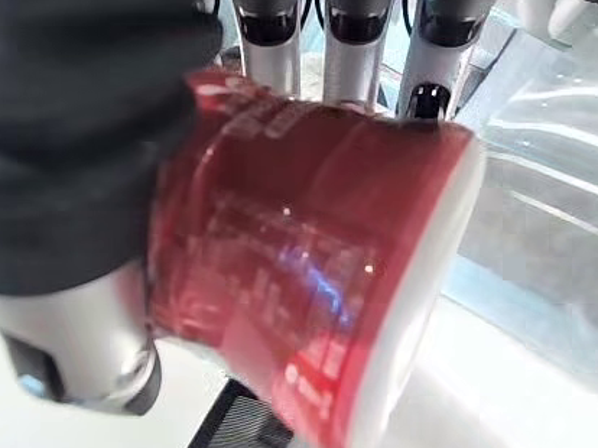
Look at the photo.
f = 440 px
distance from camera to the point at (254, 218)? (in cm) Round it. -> 7 cm
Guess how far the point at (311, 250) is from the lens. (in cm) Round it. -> 7 cm
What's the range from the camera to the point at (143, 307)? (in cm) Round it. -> 8 cm
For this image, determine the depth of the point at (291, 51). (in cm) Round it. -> 13 cm
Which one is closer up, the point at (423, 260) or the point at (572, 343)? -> the point at (423, 260)
